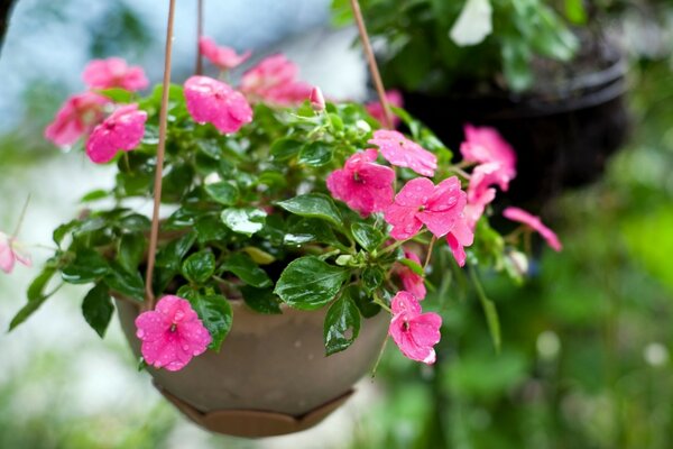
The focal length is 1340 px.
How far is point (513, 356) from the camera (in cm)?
186.0
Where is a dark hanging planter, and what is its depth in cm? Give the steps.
Position in the image: (543, 121)
Endpoints: (413, 115), (626, 117)
Span in pixels = sqrt((626 - 413)**2 + (117 - 115)**2) = 213 px
Actual span ~ 21.6 cm
Depth = focal length * actual span / span in pixels = 1340 * 21.6 / 213 = 135.9 cm
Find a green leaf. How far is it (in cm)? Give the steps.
Position in the image: (310, 283)
Endpoints: (274, 291), (349, 275)
Span in pixels = sqrt((349 - 274)**2 + (291 - 275)**2) = 77 px
Actual span ~ 5.1 cm
Depth = focal length * actual span / span in pixels = 1340 * 5.1 / 77 = 88.8 cm
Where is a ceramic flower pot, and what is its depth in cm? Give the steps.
Position in the image: (265, 372)
Endpoints: (155, 381), (372, 363)
Span in pixels = sqrt((372 - 155)**2 + (381 - 363)**2) = 218 px
Actual span ~ 16.5 cm
Depth = focal length * actual span / span in pixels = 1340 * 16.5 / 218 = 101.4 cm
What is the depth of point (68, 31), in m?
1.572
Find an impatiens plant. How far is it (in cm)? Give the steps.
Position in the image: (269, 209)
Endpoints: (0, 236), (547, 236)
Span in pixels = 547 - 0 = 547 px
Actual span ~ 40.1 cm
Depth = focal length * actual span / span in pixels = 1340 * 40.1 / 547 = 98.2 cm
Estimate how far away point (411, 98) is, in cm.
136.0
